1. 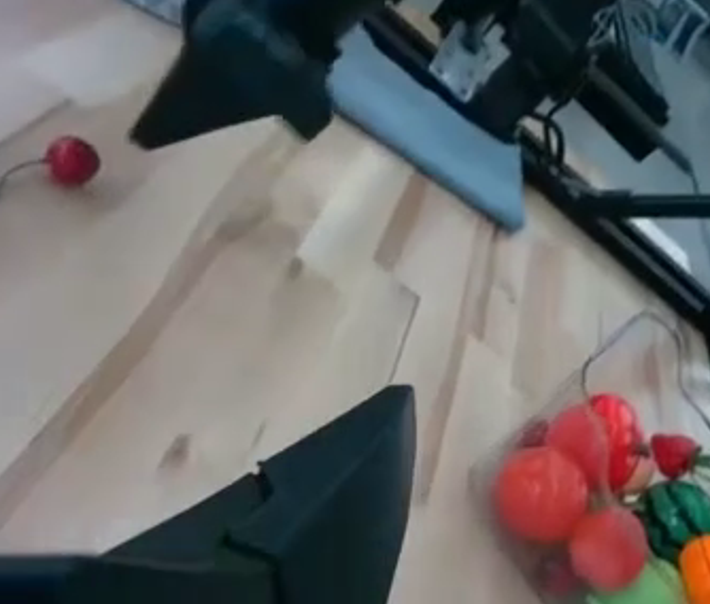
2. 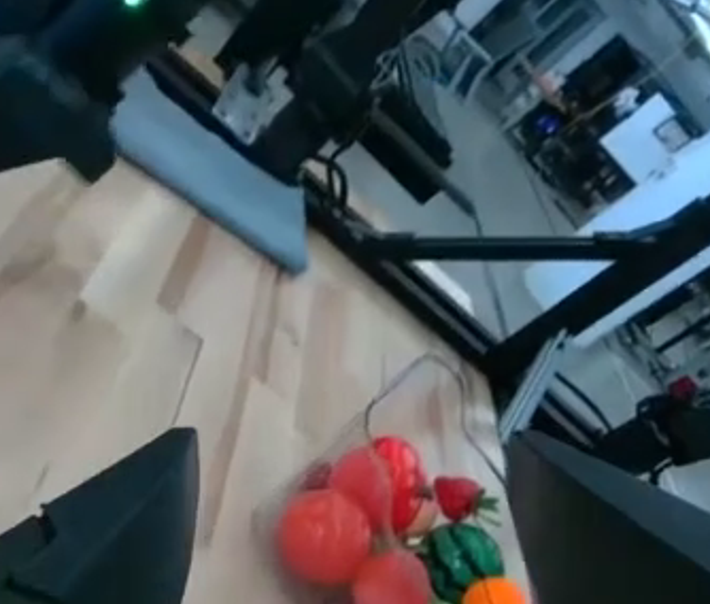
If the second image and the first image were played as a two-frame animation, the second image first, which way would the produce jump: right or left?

right

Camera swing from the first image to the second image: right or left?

right

